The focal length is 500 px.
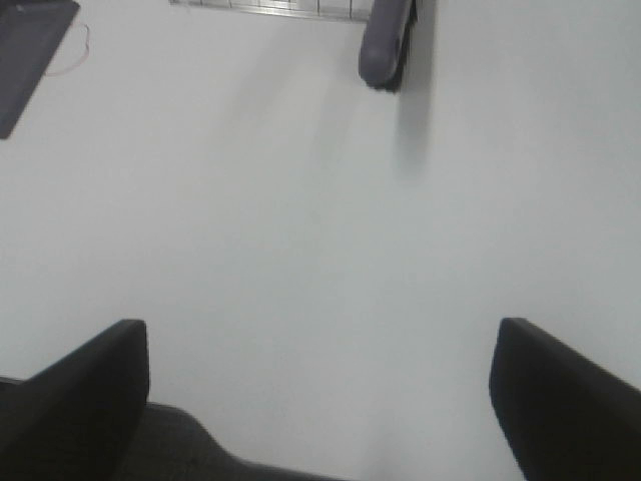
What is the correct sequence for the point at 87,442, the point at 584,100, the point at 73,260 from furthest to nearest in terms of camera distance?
the point at 584,100, the point at 73,260, the point at 87,442

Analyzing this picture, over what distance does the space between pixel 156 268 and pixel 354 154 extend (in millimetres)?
207

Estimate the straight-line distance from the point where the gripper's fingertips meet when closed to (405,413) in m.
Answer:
0.255

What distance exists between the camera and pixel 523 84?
0.533 metres

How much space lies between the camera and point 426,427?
34.2 cm

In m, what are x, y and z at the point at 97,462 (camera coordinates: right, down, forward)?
(-0.042, 0.045, 0.094)

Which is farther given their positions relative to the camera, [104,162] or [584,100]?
[584,100]

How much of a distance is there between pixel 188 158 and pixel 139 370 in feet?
1.265

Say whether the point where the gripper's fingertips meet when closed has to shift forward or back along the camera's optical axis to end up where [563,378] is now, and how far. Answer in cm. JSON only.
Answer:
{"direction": "back", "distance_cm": 2.9}

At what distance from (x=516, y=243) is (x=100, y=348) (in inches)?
15.20

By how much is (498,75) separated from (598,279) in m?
0.246

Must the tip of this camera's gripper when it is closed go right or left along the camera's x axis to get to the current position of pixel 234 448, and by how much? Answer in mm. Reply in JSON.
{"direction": "left", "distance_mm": 57}

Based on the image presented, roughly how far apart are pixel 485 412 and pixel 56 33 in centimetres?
59.1

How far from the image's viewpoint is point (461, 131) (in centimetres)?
49.6

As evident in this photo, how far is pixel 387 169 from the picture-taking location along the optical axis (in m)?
0.470

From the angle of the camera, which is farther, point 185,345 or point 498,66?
point 498,66

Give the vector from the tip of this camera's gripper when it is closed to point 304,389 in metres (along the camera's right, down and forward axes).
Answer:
(-0.011, 0.087, 0.236)

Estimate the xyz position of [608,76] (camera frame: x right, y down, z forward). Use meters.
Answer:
(0.306, -0.156, 0.539)

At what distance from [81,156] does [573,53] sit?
528mm

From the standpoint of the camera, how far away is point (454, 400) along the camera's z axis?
0.352 m

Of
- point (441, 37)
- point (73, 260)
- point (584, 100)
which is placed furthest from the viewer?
point (441, 37)

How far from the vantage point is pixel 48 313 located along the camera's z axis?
0.390m

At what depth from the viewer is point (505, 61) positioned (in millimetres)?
553

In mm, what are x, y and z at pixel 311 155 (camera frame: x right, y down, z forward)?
(-8, -65, 479)

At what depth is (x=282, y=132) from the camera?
496mm

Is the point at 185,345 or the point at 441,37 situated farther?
the point at 441,37

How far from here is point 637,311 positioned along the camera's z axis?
0.390 m
